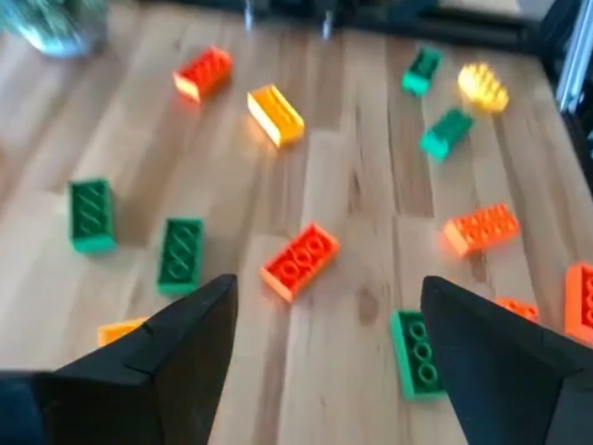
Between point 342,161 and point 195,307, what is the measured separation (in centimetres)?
36.8

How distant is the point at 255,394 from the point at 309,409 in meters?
0.042

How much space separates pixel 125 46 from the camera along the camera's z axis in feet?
1.658

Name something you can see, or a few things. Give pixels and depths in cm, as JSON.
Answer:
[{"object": "red block", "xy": [300, 258], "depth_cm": 34.6}]

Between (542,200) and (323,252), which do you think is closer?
(323,252)

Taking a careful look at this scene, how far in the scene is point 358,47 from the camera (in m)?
0.550

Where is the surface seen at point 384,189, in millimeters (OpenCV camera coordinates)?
(92, -34, 418)

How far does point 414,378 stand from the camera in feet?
0.981

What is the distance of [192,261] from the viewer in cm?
33.4

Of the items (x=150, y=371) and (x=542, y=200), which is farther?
(x=542, y=200)

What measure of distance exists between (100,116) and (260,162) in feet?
0.600

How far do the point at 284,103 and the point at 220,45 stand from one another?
156mm

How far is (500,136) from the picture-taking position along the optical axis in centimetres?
47.9

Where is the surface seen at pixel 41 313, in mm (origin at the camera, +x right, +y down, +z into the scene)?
(-203, 72, 318)

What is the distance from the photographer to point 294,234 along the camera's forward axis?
378 mm

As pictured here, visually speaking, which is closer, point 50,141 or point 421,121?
point 50,141

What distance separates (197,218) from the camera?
0.378 meters

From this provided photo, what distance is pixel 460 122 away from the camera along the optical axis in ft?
1.490
